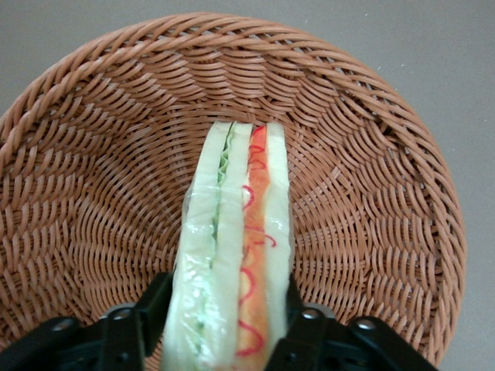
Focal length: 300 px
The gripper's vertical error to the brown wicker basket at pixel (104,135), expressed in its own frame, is 8.1 cm up.
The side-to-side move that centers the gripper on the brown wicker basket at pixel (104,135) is 8.4 cm to the left.
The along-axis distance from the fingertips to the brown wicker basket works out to 4.9 cm.
